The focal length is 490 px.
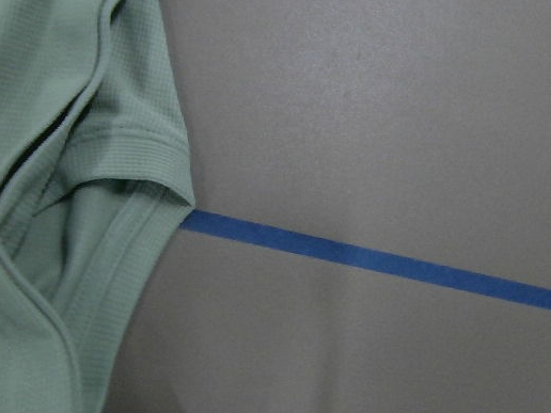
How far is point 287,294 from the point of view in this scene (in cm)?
22.6

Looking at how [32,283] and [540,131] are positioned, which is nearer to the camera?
[32,283]

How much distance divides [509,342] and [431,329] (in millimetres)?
42

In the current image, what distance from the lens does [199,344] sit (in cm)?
21.6

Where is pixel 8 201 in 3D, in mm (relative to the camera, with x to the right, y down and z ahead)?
(-107, -2, 196)

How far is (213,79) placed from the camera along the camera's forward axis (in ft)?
0.757

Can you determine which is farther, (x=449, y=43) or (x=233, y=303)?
(x=449, y=43)

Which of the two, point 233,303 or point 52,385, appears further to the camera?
point 233,303

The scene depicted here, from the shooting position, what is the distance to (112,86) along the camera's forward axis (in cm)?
21.6

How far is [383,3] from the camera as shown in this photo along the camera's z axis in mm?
254

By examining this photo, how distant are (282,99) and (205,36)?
0.047 meters

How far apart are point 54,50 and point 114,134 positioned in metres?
0.045

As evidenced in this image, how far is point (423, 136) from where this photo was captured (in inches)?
9.79

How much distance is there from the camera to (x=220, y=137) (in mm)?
228

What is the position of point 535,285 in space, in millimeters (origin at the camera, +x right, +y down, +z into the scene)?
(131, 40, 251)

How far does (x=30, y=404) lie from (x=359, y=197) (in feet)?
0.530

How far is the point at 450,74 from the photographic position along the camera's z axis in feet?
0.842

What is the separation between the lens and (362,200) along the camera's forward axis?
0.781 ft

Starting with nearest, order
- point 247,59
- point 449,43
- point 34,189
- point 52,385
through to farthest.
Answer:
1. point 52,385
2. point 34,189
3. point 247,59
4. point 449,43

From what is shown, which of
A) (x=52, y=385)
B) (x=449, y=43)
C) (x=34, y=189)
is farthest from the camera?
(x=449, y=43)

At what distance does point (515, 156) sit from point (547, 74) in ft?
0.173

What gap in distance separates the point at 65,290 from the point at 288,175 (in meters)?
0.109

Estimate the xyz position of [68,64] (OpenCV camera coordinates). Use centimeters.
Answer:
(-8.9, -6.1, 21.1)
